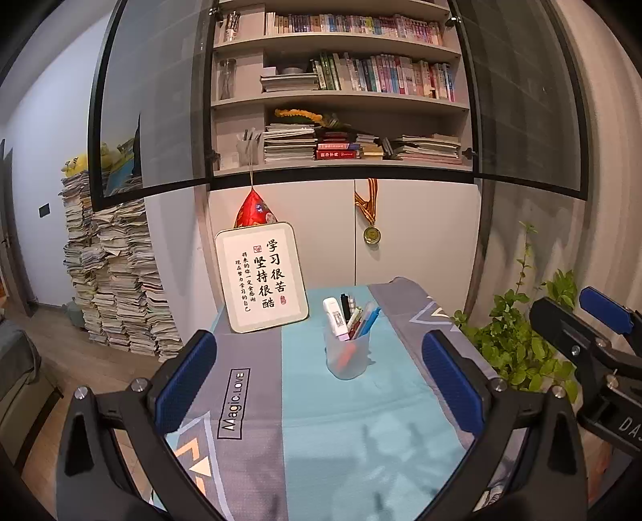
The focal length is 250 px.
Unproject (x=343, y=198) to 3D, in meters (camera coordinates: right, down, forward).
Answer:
(0.071, -0.214, 0.813)

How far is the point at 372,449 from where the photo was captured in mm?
261

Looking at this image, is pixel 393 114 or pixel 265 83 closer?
pixel 265 83

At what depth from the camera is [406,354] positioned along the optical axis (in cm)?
44.4

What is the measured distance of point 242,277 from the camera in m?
0.540

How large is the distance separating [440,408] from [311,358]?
260 millimetres

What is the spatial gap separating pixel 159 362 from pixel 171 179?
37.89 inches

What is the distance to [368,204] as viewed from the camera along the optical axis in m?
0.817

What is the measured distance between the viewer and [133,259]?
34.25 inches

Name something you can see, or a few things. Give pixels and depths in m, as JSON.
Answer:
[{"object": "framed calligraphy sign", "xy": [261, 277], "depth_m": 0.554}, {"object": "green plant", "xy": [518, 341], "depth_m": 0.543}, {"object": "bookshelf cabinet", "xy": [341, 100], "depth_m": 0.776}, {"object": "hanging medal", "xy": [371, 235], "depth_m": 0.848}, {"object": "translucent pen cup", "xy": [347, 359], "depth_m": 0.384}, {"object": "white correction tape", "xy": [335, 319], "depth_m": 0.407}]

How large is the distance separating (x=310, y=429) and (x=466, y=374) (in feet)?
1.033

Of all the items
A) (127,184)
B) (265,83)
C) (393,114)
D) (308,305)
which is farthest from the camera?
(393,114)

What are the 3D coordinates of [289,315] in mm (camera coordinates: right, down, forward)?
(-76, 126, 565)

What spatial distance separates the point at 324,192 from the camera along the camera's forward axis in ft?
2.628

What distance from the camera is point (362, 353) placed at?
0.389 meters

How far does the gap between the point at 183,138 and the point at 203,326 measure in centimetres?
71.0

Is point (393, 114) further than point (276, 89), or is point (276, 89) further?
point (393, 114)

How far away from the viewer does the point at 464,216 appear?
2.785 ft
